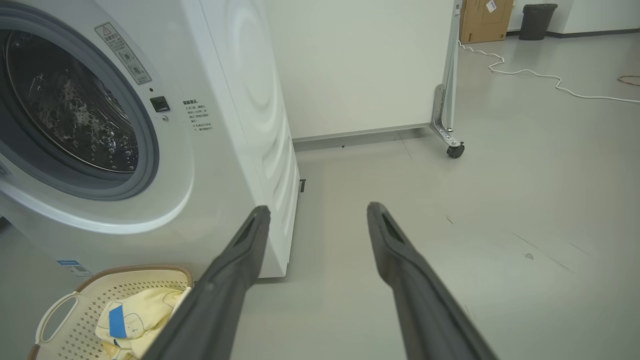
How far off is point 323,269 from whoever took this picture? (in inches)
25.3 in or so.
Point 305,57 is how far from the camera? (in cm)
Looks like 88.7 cm.
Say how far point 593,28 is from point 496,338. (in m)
Looks like 3.355 m.
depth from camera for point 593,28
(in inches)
86.6 in.
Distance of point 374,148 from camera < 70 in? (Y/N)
Y.
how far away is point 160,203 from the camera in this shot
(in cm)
Close to 48.8 cm.
